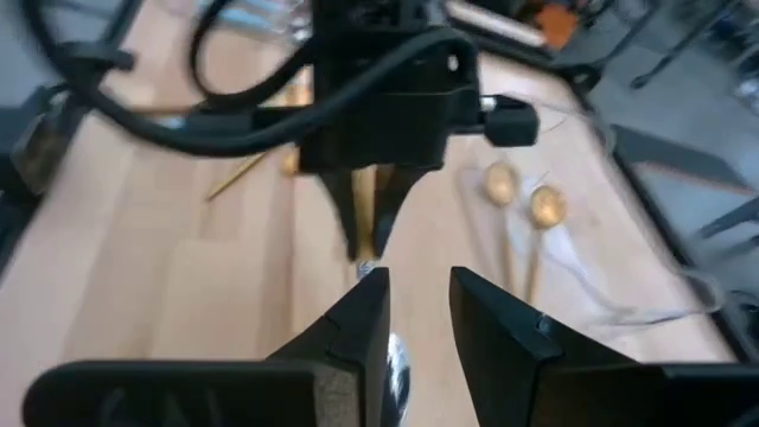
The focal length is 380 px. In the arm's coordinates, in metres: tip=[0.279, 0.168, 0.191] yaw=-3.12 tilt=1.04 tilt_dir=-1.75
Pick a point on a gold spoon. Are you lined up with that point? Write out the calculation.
Gold spoon: at (547, 201)
Where the gripper would land, going straight down: (300, 410)
Error right in the picture ~ 0.270 m
Error up in the picture ~ 0.250 m
Picture right, in the arm's axes = (cos(yaw), sin(yaw)) = (cos(-3.12), sin(-3.12)) = (-1.000, -0.022)
Picture up, in the arm's axes = (-sin(yaw), cos(yaw)) = (0.022, -1.000)
Move = error right * picture right + error up * picture up = 0.270 * (-1.000, -0.022) + 0.250 * (0.022, -1.000) = (-0.265, -0.256) m
Target = tip + move = (0.279, 0.168) + (-0.265, -0.256) = (0.014, -0.088) m
Length of the move = sqrt((-0.265)**2 + (-0.256)**2) = 0.368 m
Lined up (within 0.02 m)? 0.368 >= 0.02, so no
